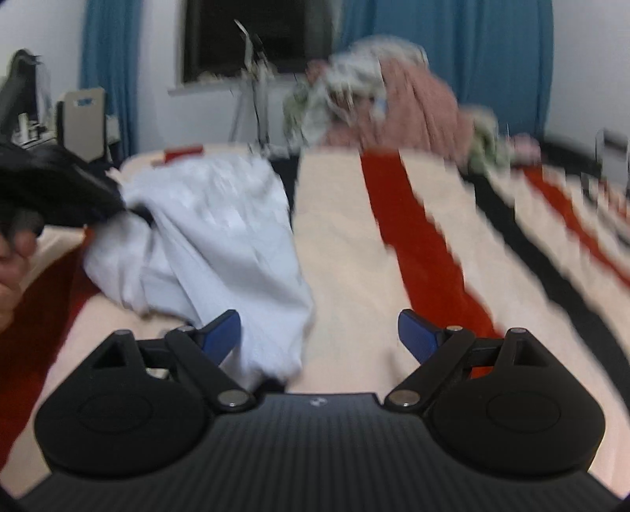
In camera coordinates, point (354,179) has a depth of 0.479 m.
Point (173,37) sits 1.280 m from the camera.
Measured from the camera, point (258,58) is 1.141 m away.
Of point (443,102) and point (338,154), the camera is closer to point (338,154).
